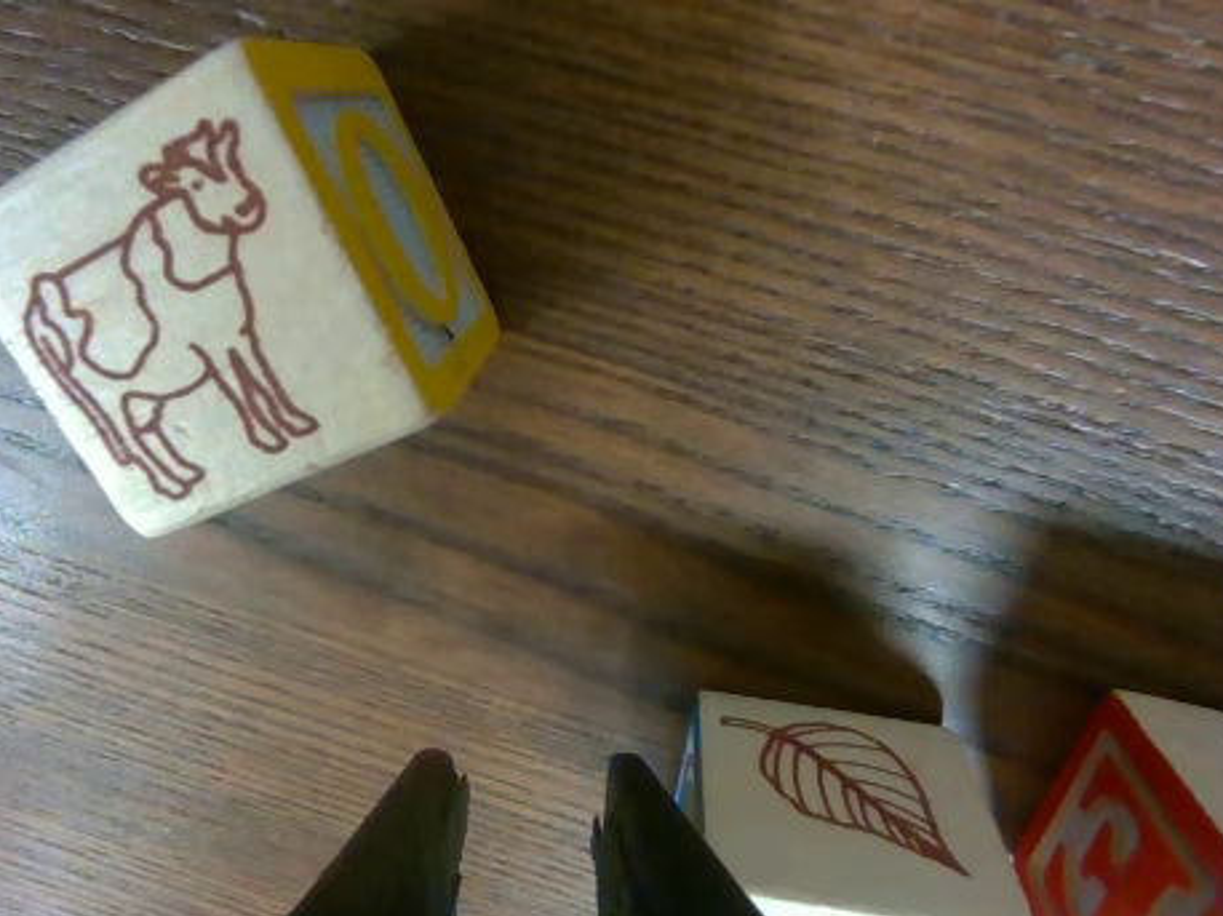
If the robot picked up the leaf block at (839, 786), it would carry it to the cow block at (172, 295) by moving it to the left in the frame.
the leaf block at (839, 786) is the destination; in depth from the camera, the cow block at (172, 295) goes farther
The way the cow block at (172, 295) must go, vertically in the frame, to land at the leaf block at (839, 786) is down.
